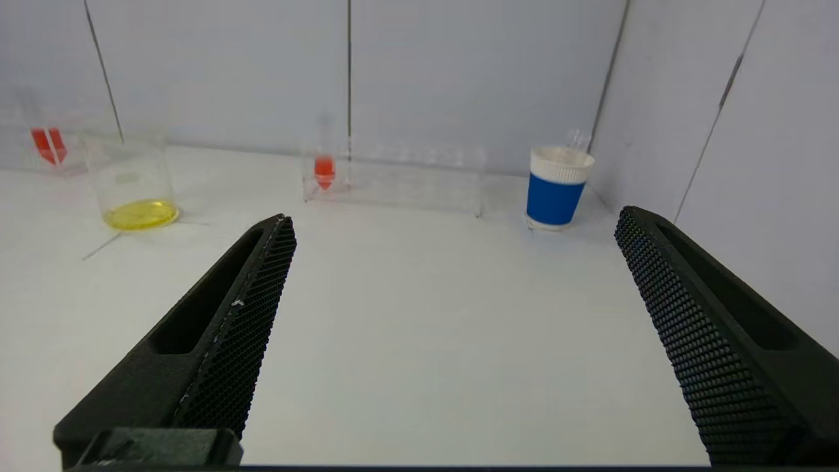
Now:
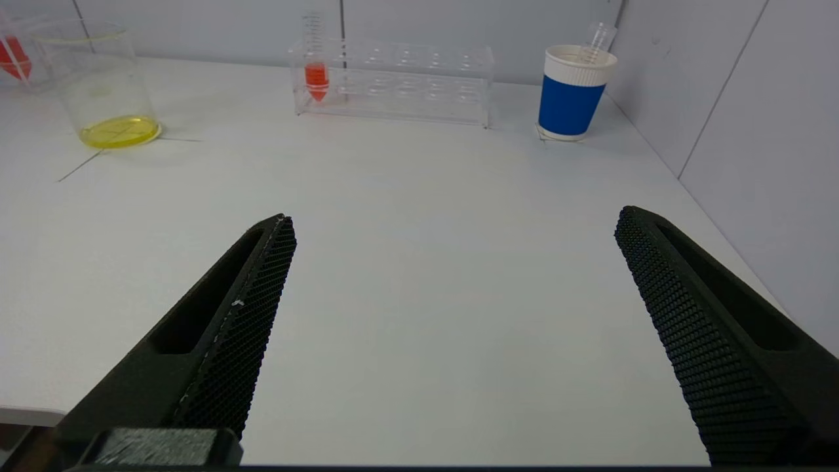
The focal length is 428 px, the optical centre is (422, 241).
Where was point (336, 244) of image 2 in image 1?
[338, 324]
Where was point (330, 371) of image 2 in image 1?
[329, 448]
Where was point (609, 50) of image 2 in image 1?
[588, 151]
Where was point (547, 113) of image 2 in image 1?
[534, 204]
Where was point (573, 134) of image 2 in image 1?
[558, 224]
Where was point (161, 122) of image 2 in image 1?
[179, 206]
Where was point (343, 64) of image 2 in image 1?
[349, 158]
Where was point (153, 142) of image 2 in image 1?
[171, 224]
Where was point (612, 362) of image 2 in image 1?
[599, 443]
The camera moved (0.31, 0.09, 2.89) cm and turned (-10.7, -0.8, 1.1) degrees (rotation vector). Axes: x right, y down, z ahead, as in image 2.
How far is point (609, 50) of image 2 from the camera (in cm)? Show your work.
In image 1: (588, 151)
Lens distortion: small
Without the rotation = (588, 151) rotated by (10.7, 0.8, -1.1) degrees = (603, 59)
Shift in y = 59 - 50 = 9 px, too small to triangulate
Depth ~ 64.1 cm
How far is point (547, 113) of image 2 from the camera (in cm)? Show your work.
In image 1: (534, 204)
Lens distortion: small
Without the rotation = (534, 204) rotated by (10.7, 0.8, -1.1) degrees = (543, 119)
Shift in y = 119 - 113 = 6 px, too small to triangulate
Depth ~ 49.4 cm
